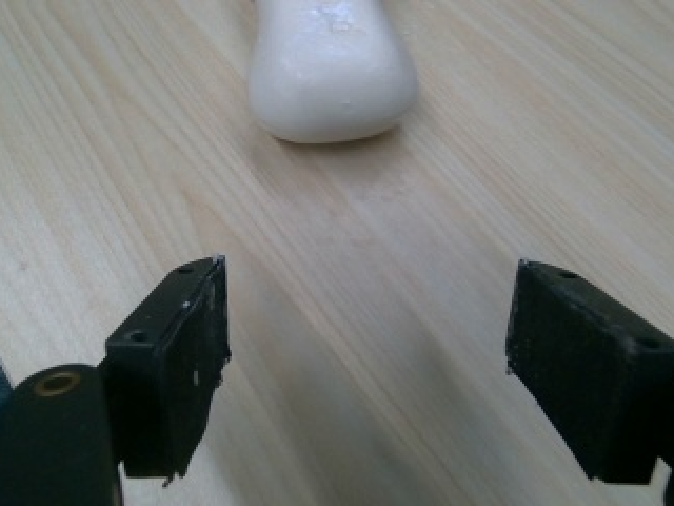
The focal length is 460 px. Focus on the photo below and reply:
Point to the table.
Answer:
(531, 159)

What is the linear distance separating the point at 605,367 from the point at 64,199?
15.0 cm

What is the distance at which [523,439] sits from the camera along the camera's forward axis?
0.124m

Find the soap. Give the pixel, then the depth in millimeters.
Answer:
(331, 68), 126 millimeters

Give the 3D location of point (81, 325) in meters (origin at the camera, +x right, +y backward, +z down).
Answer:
(-0.073, -0.128, 0.021)

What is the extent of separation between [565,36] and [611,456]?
6.29 inches

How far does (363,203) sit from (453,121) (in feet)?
0.149

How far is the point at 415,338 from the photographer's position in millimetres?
131

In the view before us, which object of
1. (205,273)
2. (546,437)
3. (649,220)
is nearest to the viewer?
(205,273)

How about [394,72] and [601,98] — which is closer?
[394,72]

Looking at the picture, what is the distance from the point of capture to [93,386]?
6.1 centimetres

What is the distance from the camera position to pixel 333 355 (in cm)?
12.9

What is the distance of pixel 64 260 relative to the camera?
5.31 inches

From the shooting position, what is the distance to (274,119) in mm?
131

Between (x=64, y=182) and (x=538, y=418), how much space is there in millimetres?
159

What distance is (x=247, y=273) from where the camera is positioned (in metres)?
0.135

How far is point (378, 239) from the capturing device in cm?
14.1

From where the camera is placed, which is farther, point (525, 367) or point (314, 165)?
point (314, 165)

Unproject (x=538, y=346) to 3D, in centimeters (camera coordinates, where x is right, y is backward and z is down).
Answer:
(3.8, -8.7, 1.8)
